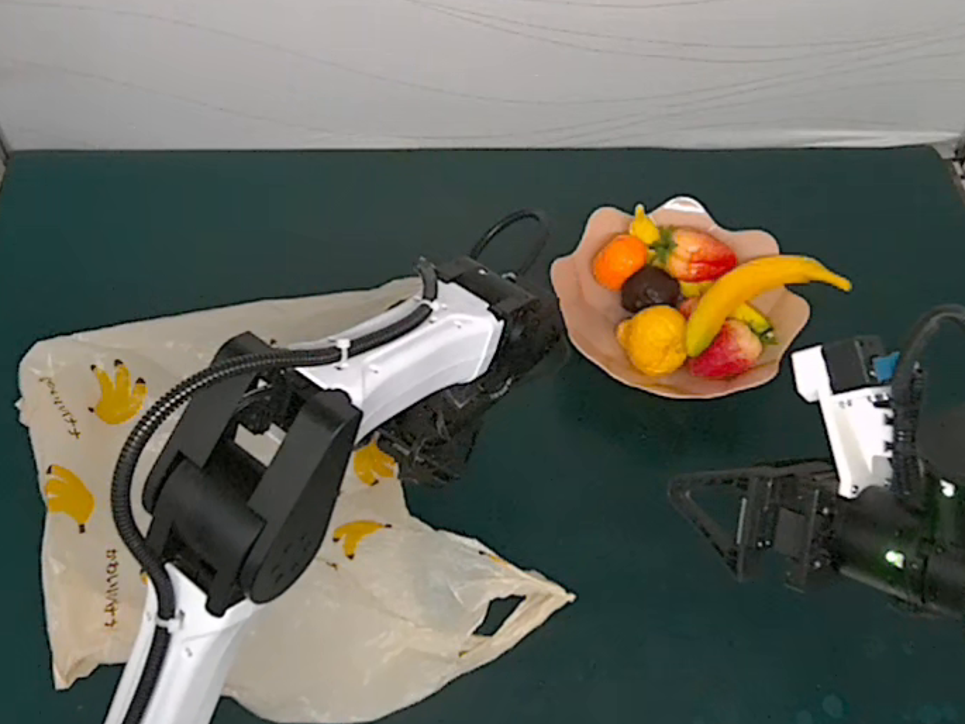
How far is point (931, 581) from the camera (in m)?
0.560
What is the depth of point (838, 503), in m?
0.601
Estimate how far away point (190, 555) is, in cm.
59.4
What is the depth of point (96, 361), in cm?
95.1
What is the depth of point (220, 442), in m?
0.577
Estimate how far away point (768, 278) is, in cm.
103.4
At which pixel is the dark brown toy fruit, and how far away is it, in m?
(652, 286), 1.055 m
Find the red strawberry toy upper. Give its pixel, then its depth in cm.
(695, 255), 104.2 cm
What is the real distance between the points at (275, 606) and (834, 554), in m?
0.324
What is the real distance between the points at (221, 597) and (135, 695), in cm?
9.5
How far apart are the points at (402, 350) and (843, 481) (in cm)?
27.3
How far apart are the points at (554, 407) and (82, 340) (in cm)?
48.5
